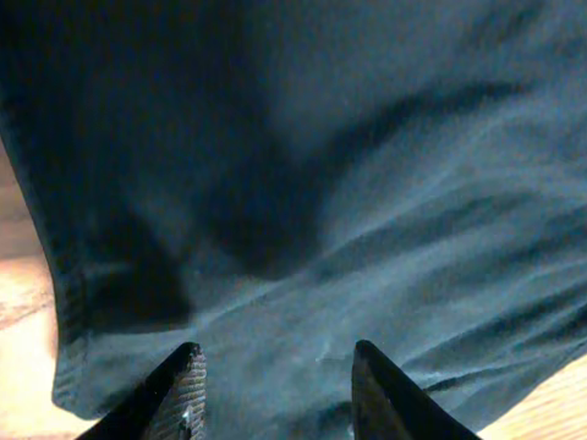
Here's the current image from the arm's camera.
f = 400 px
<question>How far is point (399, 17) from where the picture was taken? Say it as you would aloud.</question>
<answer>Nine centimetres.</answer>
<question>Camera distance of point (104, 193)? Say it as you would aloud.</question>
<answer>Nine centimetres.</answer>
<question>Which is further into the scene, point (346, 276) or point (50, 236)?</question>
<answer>Point (346, 276).</answer>
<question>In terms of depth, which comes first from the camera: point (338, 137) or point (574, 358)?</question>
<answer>Point (338, 137).</answer>
